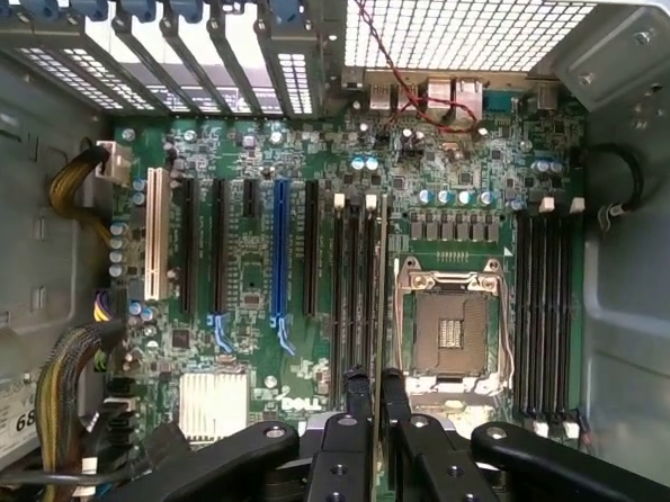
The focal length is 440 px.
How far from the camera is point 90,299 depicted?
0.934 ft

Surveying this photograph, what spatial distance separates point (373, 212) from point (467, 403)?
0.142 metres

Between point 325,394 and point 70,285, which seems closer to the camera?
point 70,285

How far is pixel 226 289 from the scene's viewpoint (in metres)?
0.299

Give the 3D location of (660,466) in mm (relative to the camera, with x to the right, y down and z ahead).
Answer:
(169, 112, 223)

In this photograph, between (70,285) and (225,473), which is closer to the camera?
(225,473)

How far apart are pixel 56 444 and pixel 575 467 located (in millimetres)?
235

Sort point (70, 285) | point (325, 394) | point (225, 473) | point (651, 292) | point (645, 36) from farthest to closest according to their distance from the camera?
point (325, 394) > point (70, 285) > point (651, 292) > point (645, 36) > point (225, 473)

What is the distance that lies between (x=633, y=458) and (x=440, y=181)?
200 millimetres

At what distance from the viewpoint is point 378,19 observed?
0.696ft

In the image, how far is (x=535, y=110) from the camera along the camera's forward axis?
11.32 inches

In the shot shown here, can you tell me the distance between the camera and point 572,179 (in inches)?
11.95

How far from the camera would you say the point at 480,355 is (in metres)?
0.298

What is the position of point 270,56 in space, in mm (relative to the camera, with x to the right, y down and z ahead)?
(-30, -91, 210)

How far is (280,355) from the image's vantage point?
299mm

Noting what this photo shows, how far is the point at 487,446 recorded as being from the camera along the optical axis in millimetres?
99

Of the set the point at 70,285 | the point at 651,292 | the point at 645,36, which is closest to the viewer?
the point at 645,36

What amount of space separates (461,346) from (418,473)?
220 mm

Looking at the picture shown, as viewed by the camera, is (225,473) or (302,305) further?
(302,305)

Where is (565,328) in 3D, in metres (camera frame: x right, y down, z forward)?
(0.157, 0.052, 0.297)

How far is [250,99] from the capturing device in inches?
10.71

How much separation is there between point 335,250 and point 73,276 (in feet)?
0.538

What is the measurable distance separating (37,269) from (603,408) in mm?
345
